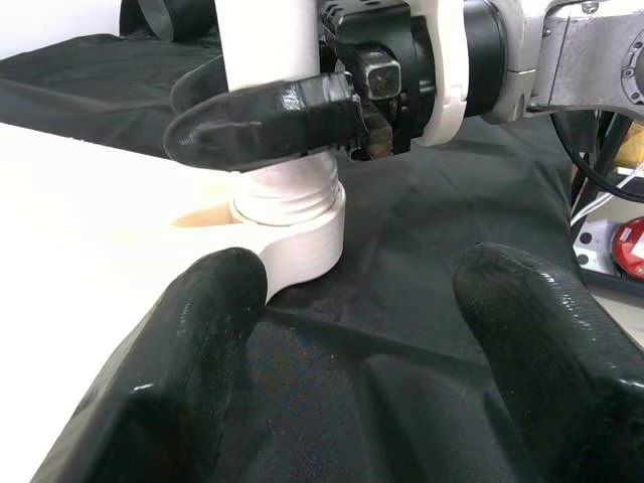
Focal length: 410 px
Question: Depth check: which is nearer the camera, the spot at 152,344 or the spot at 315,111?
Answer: The spot at 152,344.

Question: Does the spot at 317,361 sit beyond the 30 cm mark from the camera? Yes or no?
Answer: No.

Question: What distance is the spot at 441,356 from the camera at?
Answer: 17.1 cm.

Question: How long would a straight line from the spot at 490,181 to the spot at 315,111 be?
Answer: 18.5 cm.

